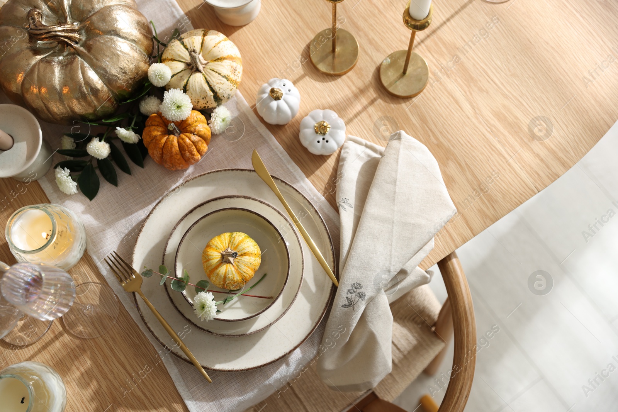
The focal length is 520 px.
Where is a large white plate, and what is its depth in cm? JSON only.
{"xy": [255, 341], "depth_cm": 66.9}
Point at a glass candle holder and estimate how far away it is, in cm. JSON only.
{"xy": [46, 235], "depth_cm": 65.6}
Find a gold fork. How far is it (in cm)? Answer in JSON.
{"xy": [135, 287], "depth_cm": 65.8}
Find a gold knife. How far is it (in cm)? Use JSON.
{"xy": [296, 222], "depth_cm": 68.5}
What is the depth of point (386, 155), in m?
0.715
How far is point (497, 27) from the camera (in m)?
0.786
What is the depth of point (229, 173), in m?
0.705
